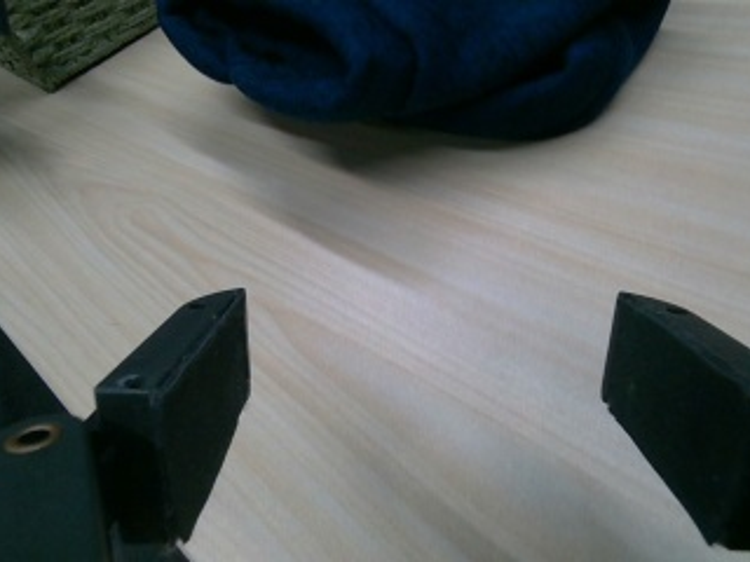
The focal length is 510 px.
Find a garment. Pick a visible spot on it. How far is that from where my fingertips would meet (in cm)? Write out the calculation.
Where the fingertips would meet: at (416, 310), depth ≈ 11.2 cm
Garment: at (432, 57), depth ≈ 16.7 cm
Ahead = object depth - fingertip depth = 16.7 - 11.2 = 5.5 cm
Right of the fingertips ≈ 1.0 cm
Down from the fingertips ≈ -8.0 cm
Straight-line distance = sqrt(ahead^2 + right^2 + down^2) = sqrt(5.5^2 + 1.0^2 + (-8.0)^2) = 9.8 cm
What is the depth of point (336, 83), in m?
0.167
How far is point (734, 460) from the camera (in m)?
0.065
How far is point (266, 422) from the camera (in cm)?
15.2
